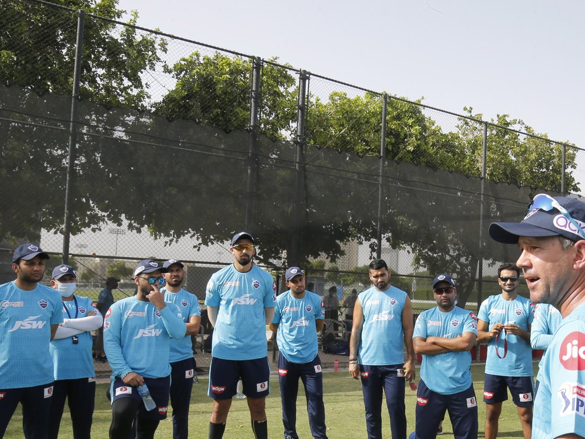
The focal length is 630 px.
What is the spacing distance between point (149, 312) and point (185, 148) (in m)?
5.88

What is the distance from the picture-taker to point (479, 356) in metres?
13.9

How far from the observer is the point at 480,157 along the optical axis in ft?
50.7

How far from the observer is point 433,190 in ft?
46.6

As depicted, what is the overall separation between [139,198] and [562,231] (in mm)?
9591

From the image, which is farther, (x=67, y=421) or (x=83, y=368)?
(x=67, y=421)

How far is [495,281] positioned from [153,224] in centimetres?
818

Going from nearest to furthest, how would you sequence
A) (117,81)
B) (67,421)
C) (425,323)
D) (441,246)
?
(425,323) → (67,421) → (117,81) → (441,246)

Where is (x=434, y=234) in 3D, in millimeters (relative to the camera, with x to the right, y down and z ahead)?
(3219, 335, 14083)

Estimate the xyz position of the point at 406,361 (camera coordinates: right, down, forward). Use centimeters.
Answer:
(124, 154, 675)

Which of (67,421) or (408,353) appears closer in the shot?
(408,353)

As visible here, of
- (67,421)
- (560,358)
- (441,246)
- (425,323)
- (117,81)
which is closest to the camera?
(560,358)

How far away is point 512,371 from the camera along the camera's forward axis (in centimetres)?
621

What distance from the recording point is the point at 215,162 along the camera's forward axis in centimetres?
1153

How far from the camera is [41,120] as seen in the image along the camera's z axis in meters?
10.2

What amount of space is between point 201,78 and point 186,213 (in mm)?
2610

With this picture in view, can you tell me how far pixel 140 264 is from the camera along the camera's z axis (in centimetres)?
577

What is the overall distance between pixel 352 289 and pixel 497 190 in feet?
16.2

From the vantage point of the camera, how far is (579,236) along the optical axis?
5.47ft

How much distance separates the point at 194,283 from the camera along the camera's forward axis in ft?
36.4

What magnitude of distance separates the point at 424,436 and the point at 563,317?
13.5ft

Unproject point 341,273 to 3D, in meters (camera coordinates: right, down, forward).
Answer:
(1.01, 1.09, 12.78)

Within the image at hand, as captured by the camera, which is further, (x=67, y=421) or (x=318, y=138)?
(x=318, y=138)
